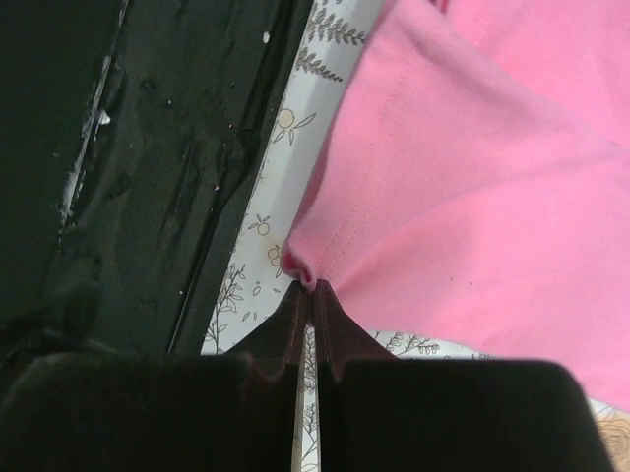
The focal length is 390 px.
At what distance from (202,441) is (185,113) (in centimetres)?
16.9

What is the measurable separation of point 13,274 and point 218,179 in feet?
0.352

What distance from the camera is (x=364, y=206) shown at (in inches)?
6.58

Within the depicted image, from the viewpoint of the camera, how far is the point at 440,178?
17.0cm

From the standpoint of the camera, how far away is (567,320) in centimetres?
19.8

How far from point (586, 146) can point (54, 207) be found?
244 millimetres

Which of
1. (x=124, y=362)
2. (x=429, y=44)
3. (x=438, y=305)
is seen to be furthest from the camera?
(x=438, y=305)

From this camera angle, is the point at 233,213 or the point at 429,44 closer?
the point at 429,44

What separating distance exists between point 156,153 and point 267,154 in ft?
0.167

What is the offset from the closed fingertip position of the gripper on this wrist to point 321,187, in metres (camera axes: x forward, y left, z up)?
(0.012, -0.004, 0.041)

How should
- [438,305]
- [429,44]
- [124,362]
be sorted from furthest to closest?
[438,305]
[429,44]
[124,362]

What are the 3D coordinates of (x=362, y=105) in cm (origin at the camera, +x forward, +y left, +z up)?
(16.2, -2.0, 5.7)

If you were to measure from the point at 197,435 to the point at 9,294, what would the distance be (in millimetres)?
205

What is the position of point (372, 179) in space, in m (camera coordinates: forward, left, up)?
(0.167, -0.025, 0.026)

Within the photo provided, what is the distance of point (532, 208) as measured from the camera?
0.178m

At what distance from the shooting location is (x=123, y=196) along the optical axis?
0.586ft

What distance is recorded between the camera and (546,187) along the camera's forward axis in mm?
176

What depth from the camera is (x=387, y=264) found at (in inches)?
6.81

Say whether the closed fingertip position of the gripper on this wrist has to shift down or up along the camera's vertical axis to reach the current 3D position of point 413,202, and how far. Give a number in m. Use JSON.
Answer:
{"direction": "up", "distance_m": 0.036}

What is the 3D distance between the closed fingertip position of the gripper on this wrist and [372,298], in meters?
0.040

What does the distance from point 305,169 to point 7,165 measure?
13.4 cm

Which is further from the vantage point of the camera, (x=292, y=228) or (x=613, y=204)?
(x=613, y=204)

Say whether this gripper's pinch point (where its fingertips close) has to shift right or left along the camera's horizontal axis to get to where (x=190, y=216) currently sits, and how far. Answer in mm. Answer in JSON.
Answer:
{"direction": "left", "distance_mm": 58}

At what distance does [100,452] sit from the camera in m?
0.029

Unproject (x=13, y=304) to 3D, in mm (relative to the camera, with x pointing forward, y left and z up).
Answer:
(183, 145, -31)

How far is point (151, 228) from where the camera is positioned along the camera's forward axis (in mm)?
182

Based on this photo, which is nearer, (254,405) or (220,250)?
(254,405)
